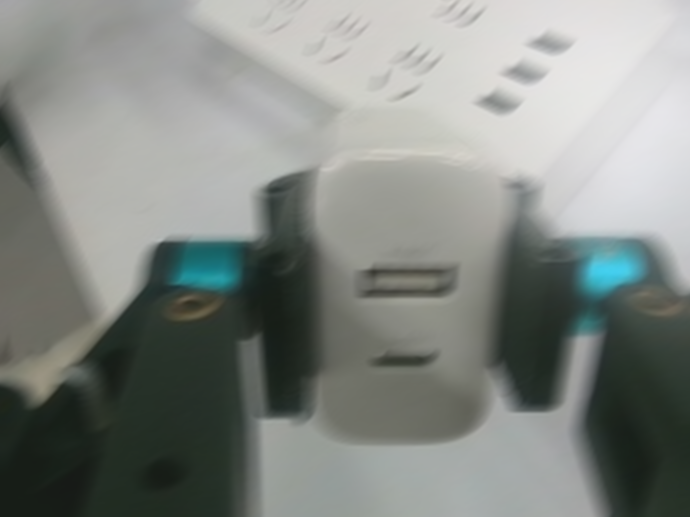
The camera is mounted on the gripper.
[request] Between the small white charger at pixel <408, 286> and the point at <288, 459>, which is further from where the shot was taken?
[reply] point at <288, 459>
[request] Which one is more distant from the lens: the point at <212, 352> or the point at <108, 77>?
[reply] point at <108, 77>
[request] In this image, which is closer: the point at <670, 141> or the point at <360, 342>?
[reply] point at <360, 342>
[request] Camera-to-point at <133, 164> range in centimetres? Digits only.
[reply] 30
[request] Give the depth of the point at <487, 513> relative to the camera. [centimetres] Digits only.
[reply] 17
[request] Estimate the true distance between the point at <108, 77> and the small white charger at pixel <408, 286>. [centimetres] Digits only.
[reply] 33
